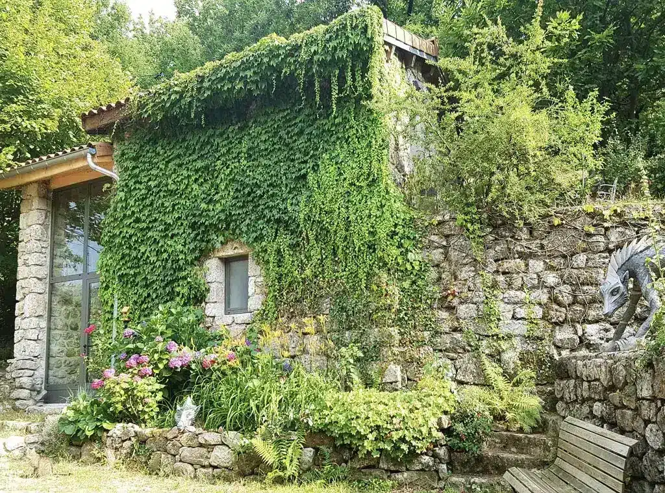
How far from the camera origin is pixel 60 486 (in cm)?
562

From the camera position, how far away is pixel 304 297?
776cm

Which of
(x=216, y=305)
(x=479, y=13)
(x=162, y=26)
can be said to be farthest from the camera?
(x=162, y=26)

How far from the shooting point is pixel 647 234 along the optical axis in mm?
6711

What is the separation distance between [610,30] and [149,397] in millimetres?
8986

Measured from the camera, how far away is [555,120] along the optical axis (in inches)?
288

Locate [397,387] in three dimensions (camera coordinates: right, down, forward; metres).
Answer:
(0.77, 1.67, 6.97)

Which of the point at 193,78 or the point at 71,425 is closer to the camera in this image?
the point at 71,425

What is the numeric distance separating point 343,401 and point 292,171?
351 centimetres

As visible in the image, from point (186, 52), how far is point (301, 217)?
43.7 ft

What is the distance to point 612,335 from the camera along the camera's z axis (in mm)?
6641

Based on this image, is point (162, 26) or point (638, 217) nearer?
point (638, 217)

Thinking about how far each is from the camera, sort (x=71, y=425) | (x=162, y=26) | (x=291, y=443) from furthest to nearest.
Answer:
(x=162, y=26)
(x=71, y=425)
(x=291, y=443)

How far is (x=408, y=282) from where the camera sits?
7.18 m

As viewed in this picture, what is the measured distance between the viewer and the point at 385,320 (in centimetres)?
715

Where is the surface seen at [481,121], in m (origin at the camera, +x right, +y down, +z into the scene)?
(1.77, -1.49, 6.98)

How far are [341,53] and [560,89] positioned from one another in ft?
11.3

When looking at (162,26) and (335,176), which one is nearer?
(335,176)

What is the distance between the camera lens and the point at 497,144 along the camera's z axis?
22.6 ft

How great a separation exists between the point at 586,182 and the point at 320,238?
3422mm

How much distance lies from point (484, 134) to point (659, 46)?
5246 mm

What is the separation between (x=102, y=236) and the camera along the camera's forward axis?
960 cm

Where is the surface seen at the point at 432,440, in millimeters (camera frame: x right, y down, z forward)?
(948, 1829, 5551)
